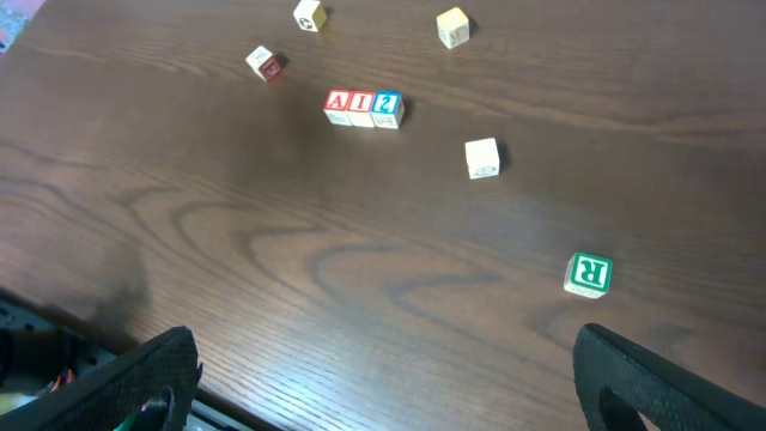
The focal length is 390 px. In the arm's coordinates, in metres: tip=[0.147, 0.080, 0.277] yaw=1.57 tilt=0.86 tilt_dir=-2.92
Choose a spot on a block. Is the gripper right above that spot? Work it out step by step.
Block: at (589, 268)
Spot straight below the gripper: (458, 374)
Offset right in the picture ≈ 0.119 m
Offset up in the picture ≈ 0.084 m
Picture right, in the arm's axes = (cos(yaw), sin(yaw)) = (cos(1.57), sin(1.57)) = (0.001, 1.000)
Picture up, in the arm's axes = (-sin(yaw), cos(yaw)) = (-1.000, 0.001)
Move = offset right × picture right + offset up × picture up = 0.119 × (0.001, 1.000) + 0.084 × (-1.000, 0.001) = (-0.084, 0.119) m
Goal = tip + move = (0.147, 0.080) + (-0.084, 0.119) = (0.063, 0.199) m
Length of the move = √((-0.084)² + 0.119²) = 0.146 m
Lined up (within 0.02 m)? 0.146 ≥ 0.02, so no
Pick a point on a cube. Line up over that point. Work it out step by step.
Cube: at (482, 156)
Spot straight below the gripper: (458, 374)
Offset right in the picture ≈ 0.041 m
Offset up in the picture ≈ 0.205 m
Picture right, in the arm's axes = (cos(yaw), sin(yaw)) = (cos(1.57), sin(1.57)) = (0.001, 1.000)
Picture up, in the arm's axes = (-sin(yaw), cos(yaw)) = (-1.000, 0.001)
Move = offset right × picture right + offset up × picture up = 0.041 × (0.001, 1.000) + 0.205 × (-1.000, 0.001) = (-0.205, 0.041) m
Goal = tip + move = (0.147, 0.080) + (-0.205, 0.041) = (-0.058, 0.121) m
Length of the move = √((-0.205)² + 0.041²) = 0.209 m
Lined up to begin with (within 0.02 m)? 0.209 ≥ 0.02, so no
